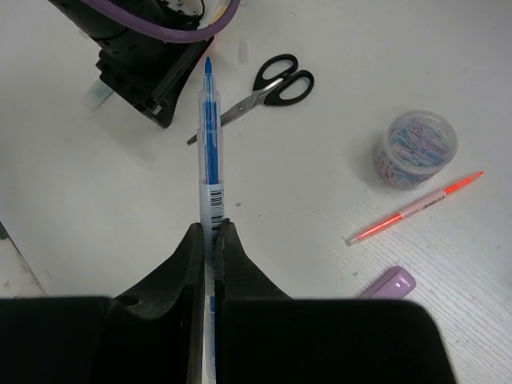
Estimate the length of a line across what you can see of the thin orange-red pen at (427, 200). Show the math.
True size ≈ 15.0 cm
Edge pixels: (346, 242), (484, 172)
Size in the image = √((484 − 346)² + (242 − 172)²) = 155 px
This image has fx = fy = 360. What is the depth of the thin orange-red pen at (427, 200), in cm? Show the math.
Distance = focal length × true size ÷ size in the image = 360 × 15.0 ÷ 155 = 34.8 cm
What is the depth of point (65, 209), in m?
0.400
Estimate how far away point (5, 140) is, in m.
0.444
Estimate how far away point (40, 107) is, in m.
0.454
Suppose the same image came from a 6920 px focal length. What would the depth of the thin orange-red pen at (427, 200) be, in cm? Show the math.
Distance = focal length × true size ÷ size in the image = 6920 × 15.0 ÷ 155 = 669.7 cm
